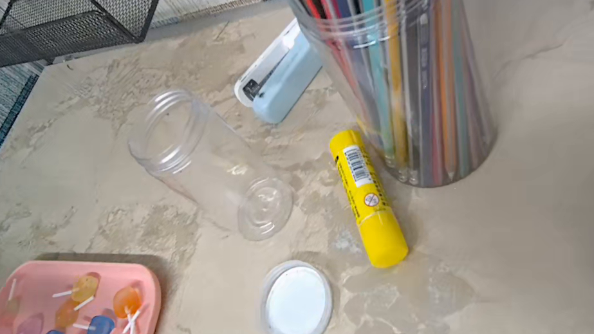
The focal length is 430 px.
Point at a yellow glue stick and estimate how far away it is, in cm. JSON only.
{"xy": [371, 208], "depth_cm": 28.5}
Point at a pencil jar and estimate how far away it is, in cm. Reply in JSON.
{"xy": [397, 55], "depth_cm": 20.6}
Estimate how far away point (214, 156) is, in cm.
27.4
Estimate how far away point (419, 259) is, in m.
0.282
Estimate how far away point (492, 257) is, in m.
0.263
